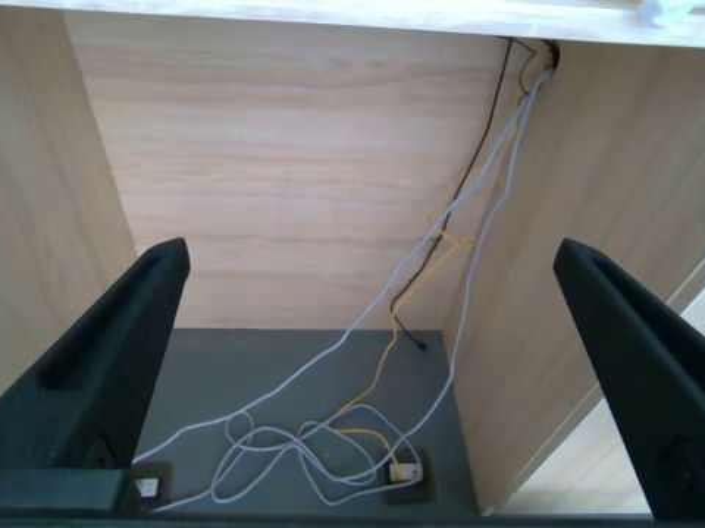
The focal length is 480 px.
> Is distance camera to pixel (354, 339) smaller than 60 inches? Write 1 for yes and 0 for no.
1
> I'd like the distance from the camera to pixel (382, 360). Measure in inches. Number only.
46.5
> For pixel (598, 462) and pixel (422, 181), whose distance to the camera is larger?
pixel (422, 181)
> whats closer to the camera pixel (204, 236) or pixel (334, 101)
pixel (334, 101)
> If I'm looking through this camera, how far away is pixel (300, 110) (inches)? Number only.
32.6
